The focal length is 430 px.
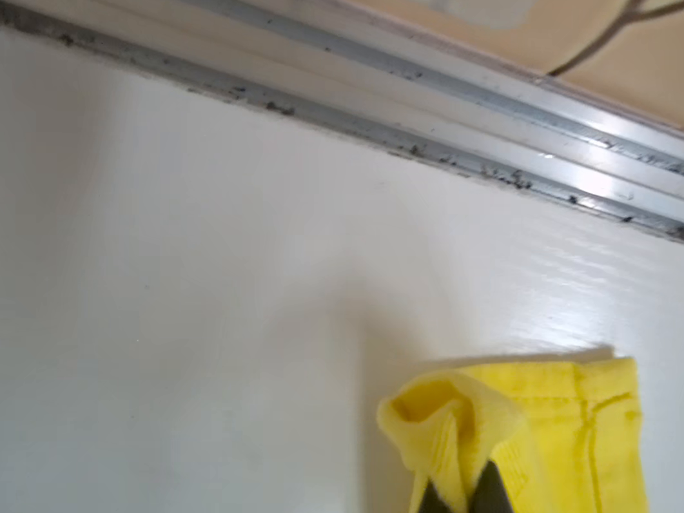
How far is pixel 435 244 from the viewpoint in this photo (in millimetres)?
154

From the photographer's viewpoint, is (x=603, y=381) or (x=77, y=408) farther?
(x=77, y=408)

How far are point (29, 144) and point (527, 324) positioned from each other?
0.171 meters

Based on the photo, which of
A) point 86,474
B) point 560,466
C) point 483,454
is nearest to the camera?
point 483,454

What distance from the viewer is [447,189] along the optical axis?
0.154m

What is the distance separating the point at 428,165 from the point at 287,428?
0.319ft

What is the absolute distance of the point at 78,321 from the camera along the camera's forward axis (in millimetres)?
163

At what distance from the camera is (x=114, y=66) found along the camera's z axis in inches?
6.45

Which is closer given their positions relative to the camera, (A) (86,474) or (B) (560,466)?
(B) (560,466)

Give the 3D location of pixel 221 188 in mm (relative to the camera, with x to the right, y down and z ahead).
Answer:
(-37, -22, 160)

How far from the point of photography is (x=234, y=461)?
158mm

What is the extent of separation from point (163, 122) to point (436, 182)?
9.1 cm

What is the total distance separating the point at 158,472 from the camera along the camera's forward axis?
0.526ft

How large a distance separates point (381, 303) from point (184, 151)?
8.0cm

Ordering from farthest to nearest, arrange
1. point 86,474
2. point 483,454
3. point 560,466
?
point 86,474, point 560,466, point 483,454

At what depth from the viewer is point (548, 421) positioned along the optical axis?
14.2 centimetres

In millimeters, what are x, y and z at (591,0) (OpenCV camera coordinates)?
(93, -91, 142)

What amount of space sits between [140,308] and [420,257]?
3.56 inches

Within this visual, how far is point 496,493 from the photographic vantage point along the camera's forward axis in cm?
7.7

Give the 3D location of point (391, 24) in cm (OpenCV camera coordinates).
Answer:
(2.5, -10.4, 20.5)

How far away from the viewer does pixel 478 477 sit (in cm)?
8.1

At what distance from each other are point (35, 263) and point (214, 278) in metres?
0.050

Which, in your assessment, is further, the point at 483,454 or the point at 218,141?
the point at 218,141
